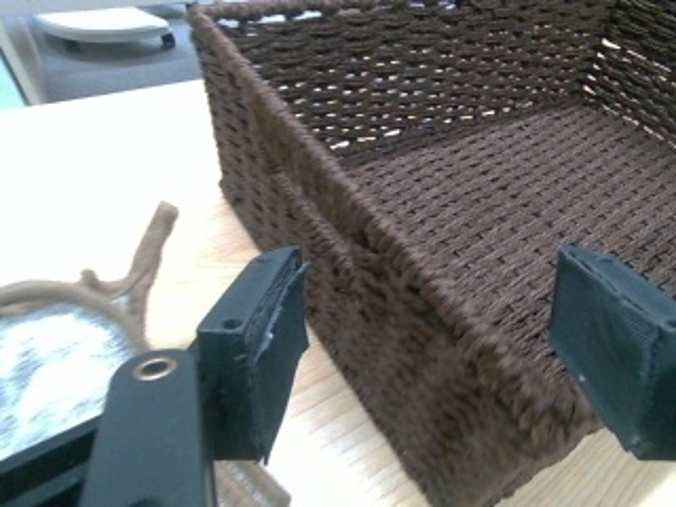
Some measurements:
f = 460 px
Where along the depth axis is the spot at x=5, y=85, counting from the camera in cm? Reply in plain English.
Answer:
In camera coordinates, the spot at x=5, y=85 has a depth of 130.6 cm.
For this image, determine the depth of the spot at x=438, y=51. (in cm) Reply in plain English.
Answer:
Seen from the camera, the spot at x=438, y=51 lies at a depth of 34.0 cm.
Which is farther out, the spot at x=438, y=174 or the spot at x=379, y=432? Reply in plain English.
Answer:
Between the spot at x=438, y=174 and the spot at x=379, y=432, the object deeper in the scene is the spot at x=438, y=174.
